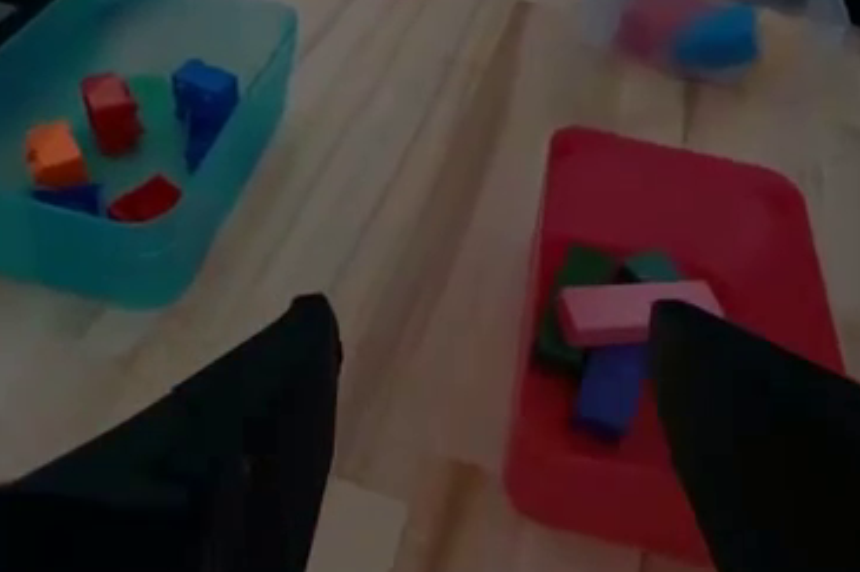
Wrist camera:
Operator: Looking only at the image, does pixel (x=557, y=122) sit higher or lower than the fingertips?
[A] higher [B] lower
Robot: A
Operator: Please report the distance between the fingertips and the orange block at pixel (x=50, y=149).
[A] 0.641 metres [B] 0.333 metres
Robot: B
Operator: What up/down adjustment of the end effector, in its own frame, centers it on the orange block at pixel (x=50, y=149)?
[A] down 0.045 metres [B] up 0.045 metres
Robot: A
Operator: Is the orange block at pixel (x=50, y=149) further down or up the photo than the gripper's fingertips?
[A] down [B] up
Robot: B
